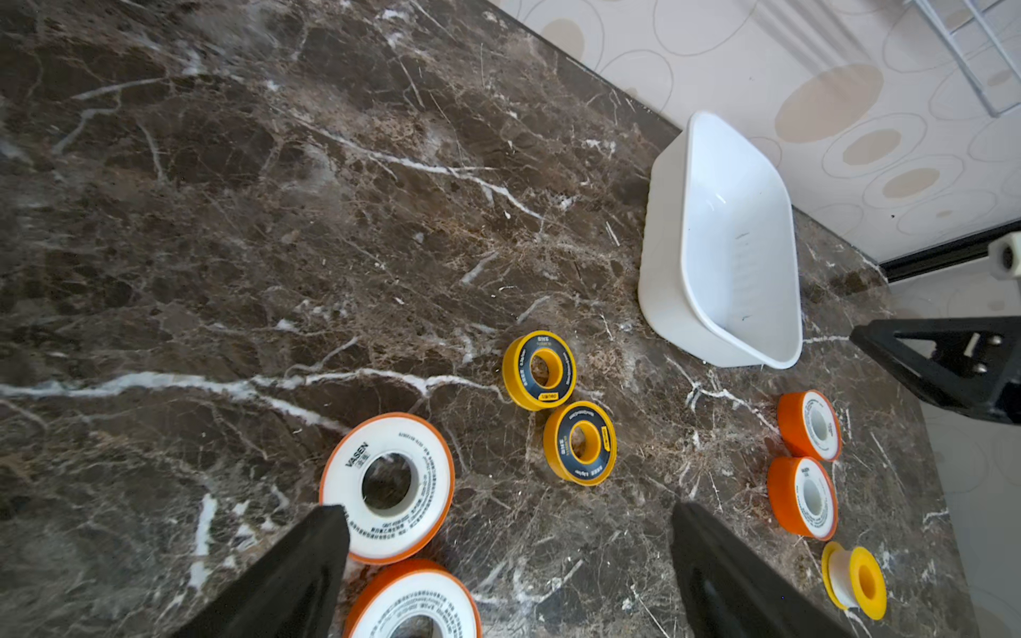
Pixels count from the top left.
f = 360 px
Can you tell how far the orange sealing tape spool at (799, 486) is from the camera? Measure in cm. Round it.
~35 cm
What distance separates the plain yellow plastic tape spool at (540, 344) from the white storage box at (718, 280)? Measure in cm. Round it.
~28 cm
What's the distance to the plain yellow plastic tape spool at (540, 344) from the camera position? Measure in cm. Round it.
~27 cm
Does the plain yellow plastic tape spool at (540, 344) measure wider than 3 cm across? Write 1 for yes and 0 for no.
1
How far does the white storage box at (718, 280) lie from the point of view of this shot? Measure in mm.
~425 mm
